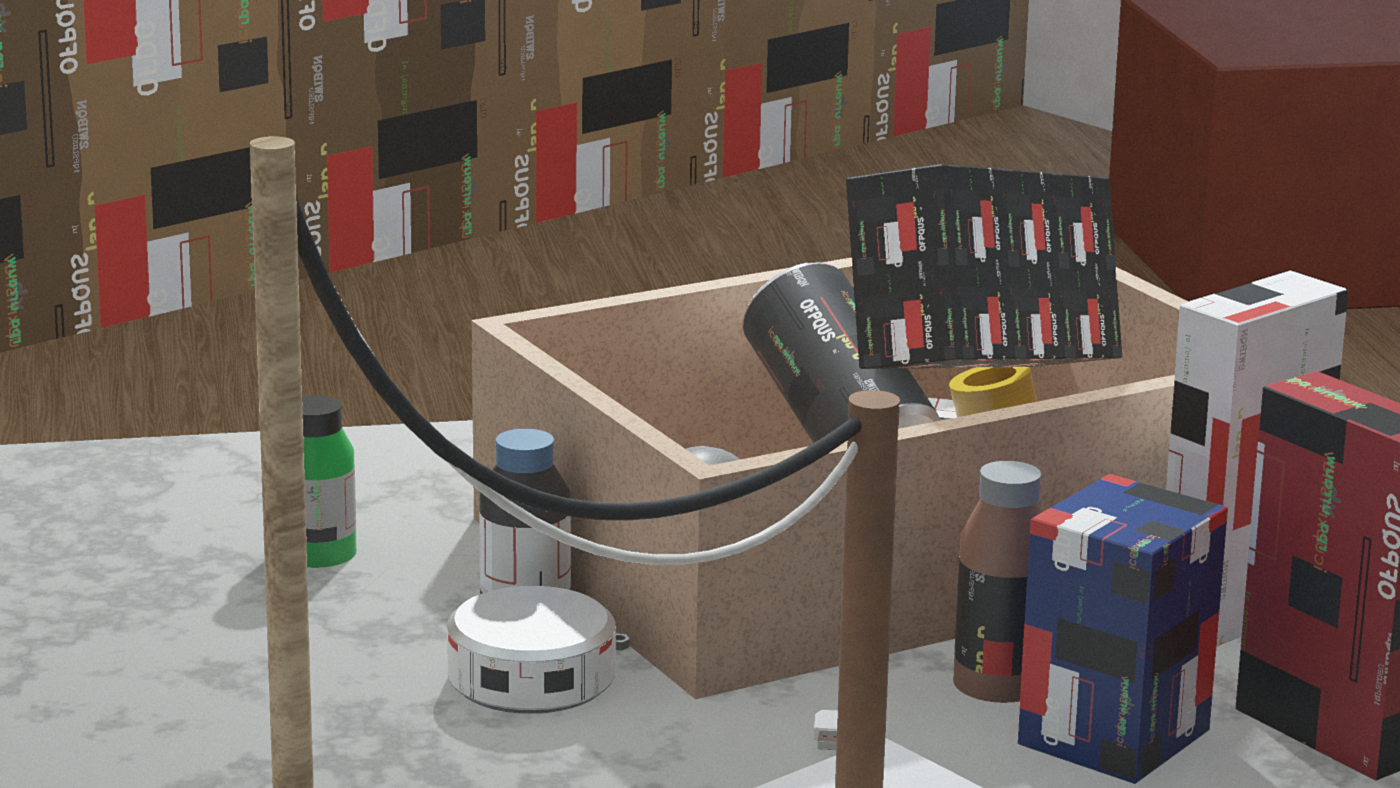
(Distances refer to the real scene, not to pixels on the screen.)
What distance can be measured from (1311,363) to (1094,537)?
220 mm

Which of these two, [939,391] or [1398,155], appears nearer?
[939,391]

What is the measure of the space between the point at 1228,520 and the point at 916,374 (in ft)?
1.05

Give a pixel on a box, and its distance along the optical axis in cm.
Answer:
(1121,626), 149.1 cm

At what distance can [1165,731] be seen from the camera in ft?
5.00

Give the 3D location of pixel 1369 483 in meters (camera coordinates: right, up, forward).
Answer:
(0.314, -0.042, 1.483)

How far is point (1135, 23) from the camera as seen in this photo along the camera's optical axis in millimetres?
4531

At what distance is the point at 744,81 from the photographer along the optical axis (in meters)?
4.89

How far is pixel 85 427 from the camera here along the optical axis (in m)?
3.88

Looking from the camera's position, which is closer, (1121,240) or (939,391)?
(939,391)

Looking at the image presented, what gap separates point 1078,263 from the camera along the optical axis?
1.77 m

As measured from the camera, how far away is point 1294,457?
151.9cm

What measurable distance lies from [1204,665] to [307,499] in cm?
49.8

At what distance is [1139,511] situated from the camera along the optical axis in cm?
151.5

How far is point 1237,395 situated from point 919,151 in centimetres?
348.5

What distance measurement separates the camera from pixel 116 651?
163.0 cm

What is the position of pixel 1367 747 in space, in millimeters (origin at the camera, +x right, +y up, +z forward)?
(321, -170, 1519)

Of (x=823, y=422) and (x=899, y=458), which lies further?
(x=823, y=422)
